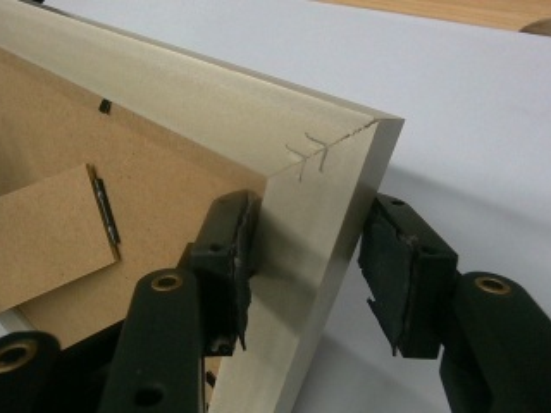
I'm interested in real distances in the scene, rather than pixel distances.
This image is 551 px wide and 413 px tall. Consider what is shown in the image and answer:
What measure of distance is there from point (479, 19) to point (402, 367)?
260 mm

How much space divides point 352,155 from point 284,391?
71 millimetres

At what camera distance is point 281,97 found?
0.300 feet

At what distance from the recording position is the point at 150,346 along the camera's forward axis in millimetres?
54

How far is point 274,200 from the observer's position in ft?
0.313

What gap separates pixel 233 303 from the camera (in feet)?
0.246

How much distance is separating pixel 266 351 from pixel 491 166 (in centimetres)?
17.7

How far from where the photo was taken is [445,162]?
0.726 feet

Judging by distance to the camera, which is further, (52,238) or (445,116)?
(445,116)

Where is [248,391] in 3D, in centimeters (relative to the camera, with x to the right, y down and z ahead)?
(-0.8, 5.7, 11.4)

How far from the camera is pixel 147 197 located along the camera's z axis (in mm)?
160

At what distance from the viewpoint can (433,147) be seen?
228 millimetres

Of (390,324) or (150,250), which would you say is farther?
(150,250)

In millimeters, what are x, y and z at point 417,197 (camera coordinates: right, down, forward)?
(82, -5, 217)

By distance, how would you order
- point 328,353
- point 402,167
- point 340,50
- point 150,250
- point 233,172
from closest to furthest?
point 233,172 → point 150,250 → point 328,353 → point 402,167 → point 340,50

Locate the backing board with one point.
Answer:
(35,155)

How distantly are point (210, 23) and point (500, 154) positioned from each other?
10.68 inches

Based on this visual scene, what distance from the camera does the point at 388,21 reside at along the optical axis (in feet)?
0.935
